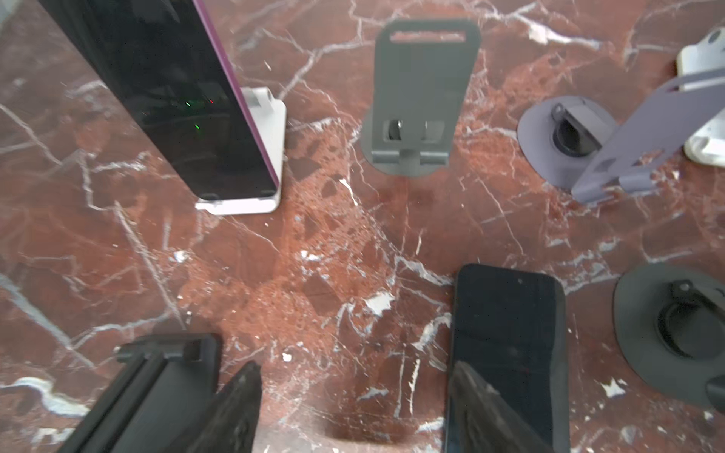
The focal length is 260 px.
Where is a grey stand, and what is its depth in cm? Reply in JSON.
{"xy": [424, 65], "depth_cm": 14.9}
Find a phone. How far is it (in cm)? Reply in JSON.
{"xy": [149, 44], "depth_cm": 12.5}
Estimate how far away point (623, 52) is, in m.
0.239
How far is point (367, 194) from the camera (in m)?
0.221
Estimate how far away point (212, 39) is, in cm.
12.4
